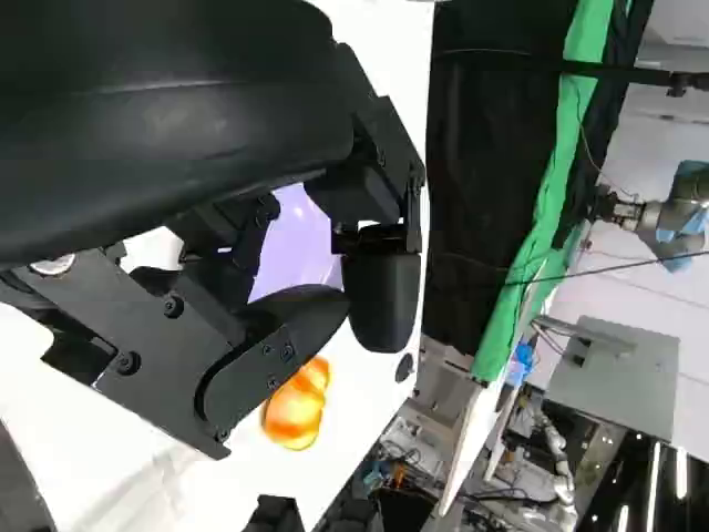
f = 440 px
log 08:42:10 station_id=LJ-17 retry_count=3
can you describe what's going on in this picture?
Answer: a black robot gripper reaches over a white table, with a pale purple item and a shiny rounded object near its fingers. behind the table there's dark fabric, a strip of bright cloth and a cluttered lab-like room with another robot arm. the view looks turned on its side.
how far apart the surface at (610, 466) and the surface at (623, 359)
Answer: They're about 2.61 m apart.
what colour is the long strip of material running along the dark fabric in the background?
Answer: bright green
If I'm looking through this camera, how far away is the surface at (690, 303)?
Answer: Approximately 1.65 m.
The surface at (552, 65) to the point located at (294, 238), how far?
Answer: About 0.62 m, straight-line.
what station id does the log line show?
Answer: the station id is LJ-17.
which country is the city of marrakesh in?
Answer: marrakesh is in morocco.
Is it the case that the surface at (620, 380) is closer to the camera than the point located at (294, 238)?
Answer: No.
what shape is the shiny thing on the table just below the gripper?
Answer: it's rounded and a bit lumpy, kind of like a small bell pepper.
